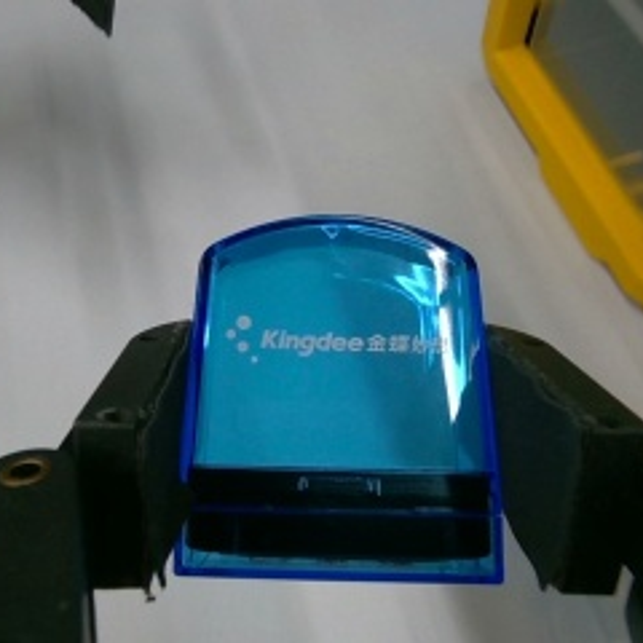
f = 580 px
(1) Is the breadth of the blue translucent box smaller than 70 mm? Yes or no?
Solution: Yes.
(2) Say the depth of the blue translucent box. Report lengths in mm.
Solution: The distance between the lens and the blue translucent box is 80 mm.
